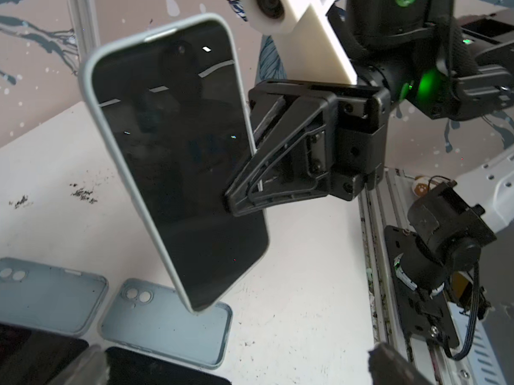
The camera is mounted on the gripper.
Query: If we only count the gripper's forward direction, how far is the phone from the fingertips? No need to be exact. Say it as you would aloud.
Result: Seven centimetres
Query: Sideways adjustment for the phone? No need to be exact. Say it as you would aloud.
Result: Left: three centimetres
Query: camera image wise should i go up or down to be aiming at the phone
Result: Up
